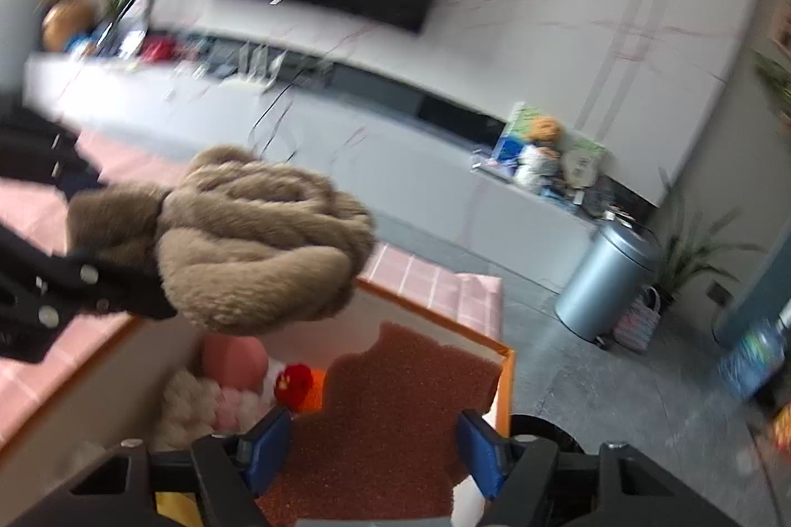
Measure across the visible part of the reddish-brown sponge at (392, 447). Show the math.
True size ≈ 5.7 cm
Edges: (311, 415), (464, 476)
Size in the image = √((464 − 311)² + (476 − 415)²) = 165 px
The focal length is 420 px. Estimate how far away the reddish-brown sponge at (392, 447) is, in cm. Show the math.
Distance = focal length × true size / size in the image = 420 × 5.7 / 165 = 14.5 cm
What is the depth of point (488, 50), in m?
1.297
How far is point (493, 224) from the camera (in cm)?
145.7
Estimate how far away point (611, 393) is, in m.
1.201
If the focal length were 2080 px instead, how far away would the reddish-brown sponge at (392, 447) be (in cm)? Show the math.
Distance = focal length × true size / size in the image = 2080 × 5.7 / 165 = 71.9 cm
